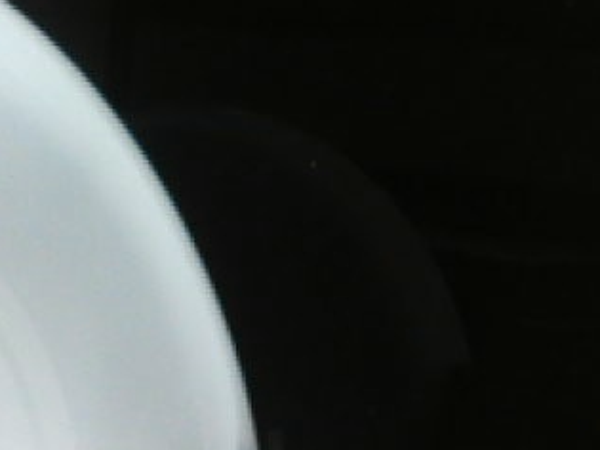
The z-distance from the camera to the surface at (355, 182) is 0.186 m.
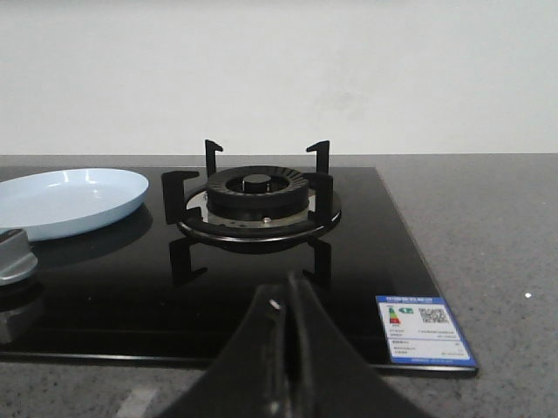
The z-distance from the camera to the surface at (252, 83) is 0.689 m.
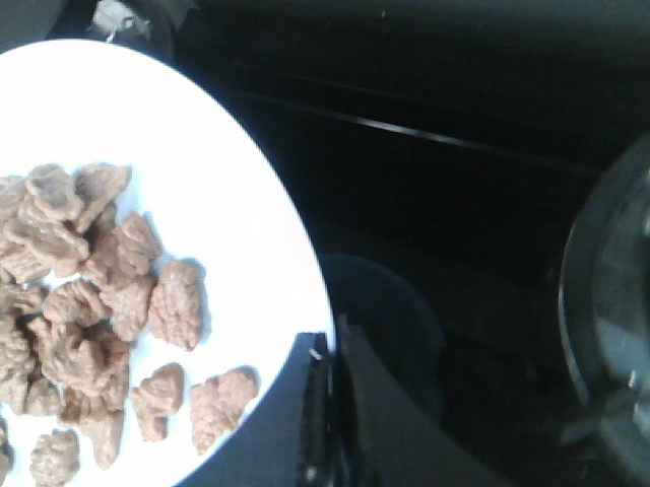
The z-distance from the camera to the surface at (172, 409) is 0.145 m.
